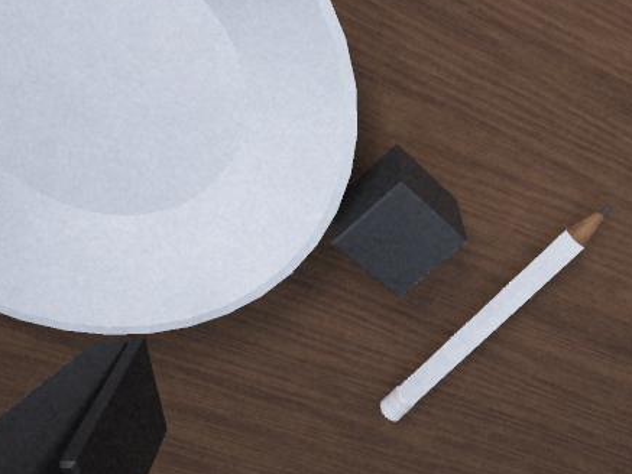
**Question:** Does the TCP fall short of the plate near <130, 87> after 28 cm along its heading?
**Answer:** No.

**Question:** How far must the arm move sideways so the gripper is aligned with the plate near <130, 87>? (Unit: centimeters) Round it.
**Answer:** Looks like 9 cm to the left.

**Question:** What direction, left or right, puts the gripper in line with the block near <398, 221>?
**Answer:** Confirmed: left.

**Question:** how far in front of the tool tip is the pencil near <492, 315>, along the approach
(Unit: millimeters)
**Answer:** Roughly 117 mm ahead of the tips.

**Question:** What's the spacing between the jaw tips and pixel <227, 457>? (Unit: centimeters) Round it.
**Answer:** 21 cm.

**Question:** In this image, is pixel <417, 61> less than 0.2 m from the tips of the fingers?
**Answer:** Yes.

